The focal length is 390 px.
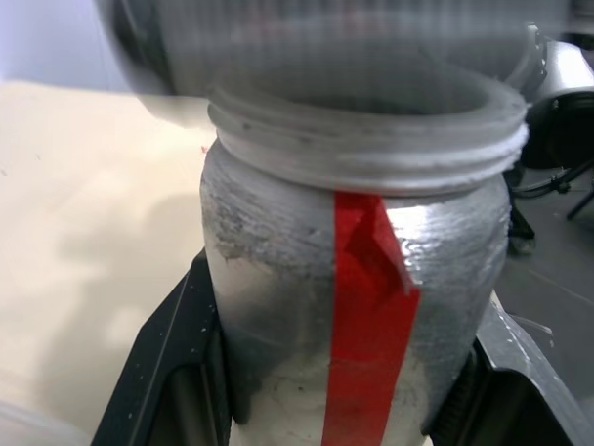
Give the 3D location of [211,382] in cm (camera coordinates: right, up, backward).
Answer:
(-1.4, -2.5, -6.0)

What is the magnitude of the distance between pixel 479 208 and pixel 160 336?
53mm

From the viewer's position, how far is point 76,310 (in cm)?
25.6

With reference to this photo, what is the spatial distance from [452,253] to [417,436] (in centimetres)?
3.5

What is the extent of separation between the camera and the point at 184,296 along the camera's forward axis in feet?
0.219

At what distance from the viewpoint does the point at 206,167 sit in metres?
0.061

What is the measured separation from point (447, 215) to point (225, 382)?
1.81 inches

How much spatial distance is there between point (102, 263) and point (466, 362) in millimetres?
295

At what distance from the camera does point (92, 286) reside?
0.275 meters

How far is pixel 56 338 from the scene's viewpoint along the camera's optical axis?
0.776 feet

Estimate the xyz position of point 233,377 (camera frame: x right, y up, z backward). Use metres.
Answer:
(-0.011, -0.026, -0.066)

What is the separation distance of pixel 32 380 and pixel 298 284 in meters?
0.231

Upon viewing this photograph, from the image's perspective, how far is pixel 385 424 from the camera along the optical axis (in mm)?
61

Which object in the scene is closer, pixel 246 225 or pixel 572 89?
pixel 246 225

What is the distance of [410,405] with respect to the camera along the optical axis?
0.198 ft

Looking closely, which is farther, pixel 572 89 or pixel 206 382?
pixel 572 89

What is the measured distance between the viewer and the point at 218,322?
6.4 centimetres

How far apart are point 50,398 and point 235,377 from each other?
0.646 feet

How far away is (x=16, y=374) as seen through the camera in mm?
215

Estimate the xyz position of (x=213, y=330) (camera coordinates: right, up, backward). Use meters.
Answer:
(-0.013, -0.017, -0.062)
